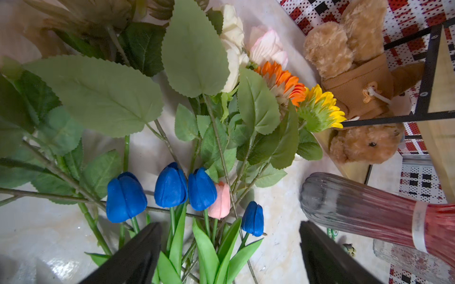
If the image were wrongly displayed as its mirror image, which way would one look from the pink tulip located at (218,210) to find the blue tulip located at (127,199), right or left? Answer: right
Suppose the lens is sharp at the distance of the blue tulip located at (127,199). Is the yellow sunflower located at (318,110) blurry from being behind the focus or in front of the focus? Answer: behind the focus
Using a depth slice that isolates whichever of the yellow sunflower located at (318,110) and the blue tulip located at (127,199) is nearer, would the slice exclude the blue tulip located at (127,199)? Answer: no
Of the two upright gridlines in a rule-of-thirds overlay, which one, left or right, is closer to the blue tulip located at (127,199)? Answer: left
To touch the yellow sunflower located at (318,110) and then the pink tulip located at (218,210), should the gripper travel to the left or right? Answer: left
